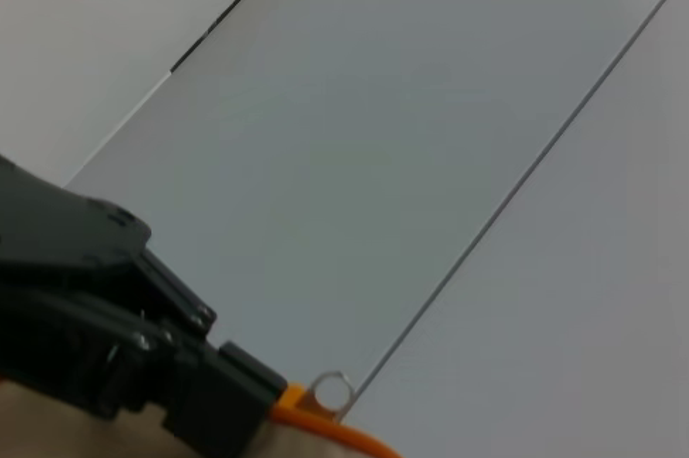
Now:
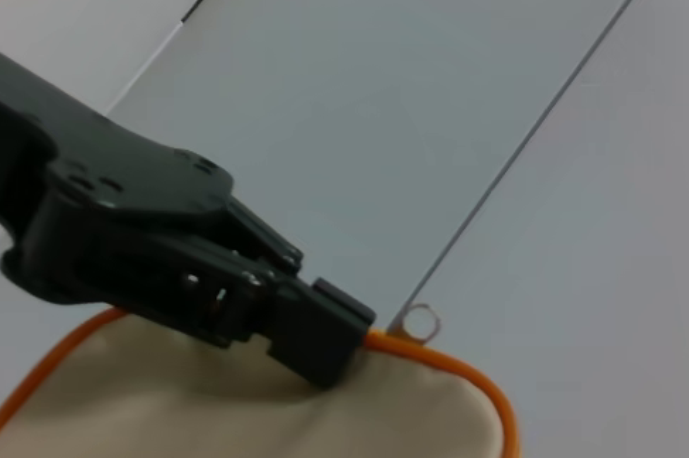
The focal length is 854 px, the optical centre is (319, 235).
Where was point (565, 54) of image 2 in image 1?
[544, 119]
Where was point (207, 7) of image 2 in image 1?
[193, 61]
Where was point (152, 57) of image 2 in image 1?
[136, 108]
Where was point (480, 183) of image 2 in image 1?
[456, 244]
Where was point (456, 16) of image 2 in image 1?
[438, 78]
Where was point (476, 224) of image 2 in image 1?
[451, 286]
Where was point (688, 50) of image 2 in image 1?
[666, 120]
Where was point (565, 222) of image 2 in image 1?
[540, 288]
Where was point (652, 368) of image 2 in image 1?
[626, 441]
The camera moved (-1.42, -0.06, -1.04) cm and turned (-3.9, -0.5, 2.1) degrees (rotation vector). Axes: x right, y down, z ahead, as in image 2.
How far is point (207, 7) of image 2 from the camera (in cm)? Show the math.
Same point in image 1: (193, 61)
Lens distortion: small
Without the rotation = (193, 61) rotated by (3.9, 0.5, -2.1) degrees = (191, 4)
Disparity in x = 191 - 207 = -16 px
Pixels from centre = 191 - 319 = -128 px
Depth = (focal length * move right - pixels from centre * move ahead) / disparity = (854 * (-1.42) - (-128) * (-1.04)) / (-16) = (-1212.68 - 133.12) / (-16) = -1345.8 / (-16) = 84.1 cm
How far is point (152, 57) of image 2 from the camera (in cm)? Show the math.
Same point in image 1: (136, 108)
Lens distortion: small
Without the rotation = (136, 108) rotated by (3.9, 0.5, -2.1) degrees = (136, 55)
Disparity in x = 136 - 152 = -16 px
Pixels from centre = 136 - 319 = -183 px
Depth = (focal length * move right - pixels from centre * move ahead) / disparity = (854 * (-1.42) - (-183) * (-1.04)) / (-16) = (-1212.68 - 190.32) / (-16) = -1403 / (-16) = 87.7 cm
